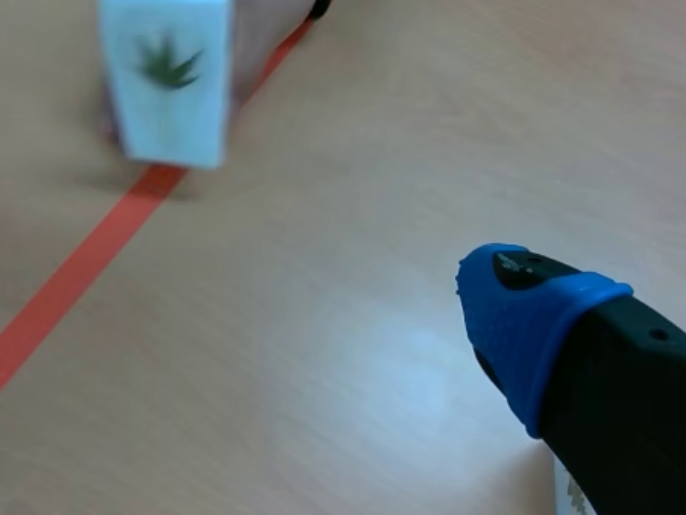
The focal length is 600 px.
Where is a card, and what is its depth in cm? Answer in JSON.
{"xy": [164, 34], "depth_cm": 27.2}
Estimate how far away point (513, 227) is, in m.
0.361
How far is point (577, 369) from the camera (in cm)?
8.9
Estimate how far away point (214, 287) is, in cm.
32.3
